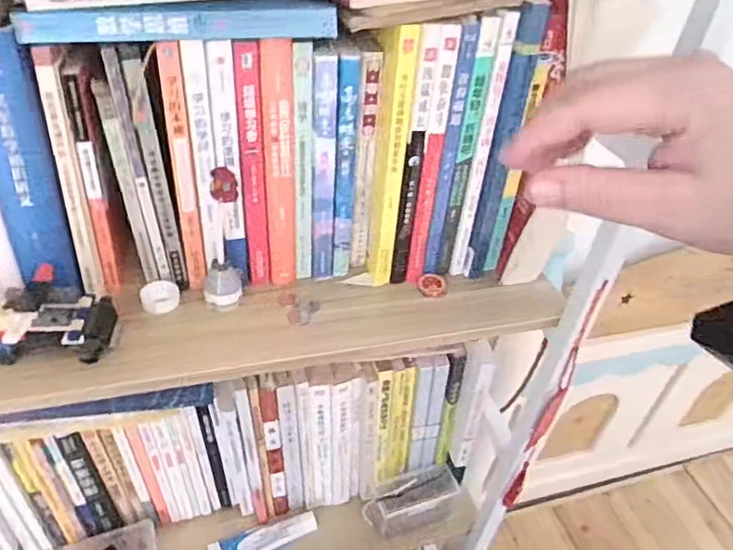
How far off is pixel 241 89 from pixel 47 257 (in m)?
0.189

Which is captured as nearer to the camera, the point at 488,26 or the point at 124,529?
the point at 488,26

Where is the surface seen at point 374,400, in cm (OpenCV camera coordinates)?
(0.9, 13.9, 64.8)

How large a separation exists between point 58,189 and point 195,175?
96 mm

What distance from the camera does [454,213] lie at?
52.5cm

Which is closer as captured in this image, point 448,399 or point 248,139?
point 248,139

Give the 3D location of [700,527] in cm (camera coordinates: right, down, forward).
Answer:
(66.0, 49.8, 116.0)

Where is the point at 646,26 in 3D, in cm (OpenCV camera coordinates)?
(20.1, -17.9, 42.3)

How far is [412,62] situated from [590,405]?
857 millimetres

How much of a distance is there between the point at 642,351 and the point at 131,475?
0.764 m

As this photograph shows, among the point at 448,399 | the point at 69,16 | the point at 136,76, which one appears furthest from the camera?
the point at 448,399

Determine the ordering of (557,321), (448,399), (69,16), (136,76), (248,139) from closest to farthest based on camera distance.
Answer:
1. (69,16)
2. (136,76)
3. (248,139)
4. (557,321)
5. (448,399)

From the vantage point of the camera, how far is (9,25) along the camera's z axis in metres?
0.358

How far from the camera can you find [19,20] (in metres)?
0.359

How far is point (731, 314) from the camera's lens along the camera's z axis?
1.152 ft

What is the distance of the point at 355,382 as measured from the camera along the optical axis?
634 millimetres

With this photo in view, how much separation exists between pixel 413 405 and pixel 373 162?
307 mm

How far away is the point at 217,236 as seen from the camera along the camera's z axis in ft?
1.597

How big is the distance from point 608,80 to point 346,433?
51.1 cm

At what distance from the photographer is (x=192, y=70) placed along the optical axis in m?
0.412

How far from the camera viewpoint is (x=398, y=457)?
0.725 metres

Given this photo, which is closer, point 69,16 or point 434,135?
point 69,16

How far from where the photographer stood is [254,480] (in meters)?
0.680
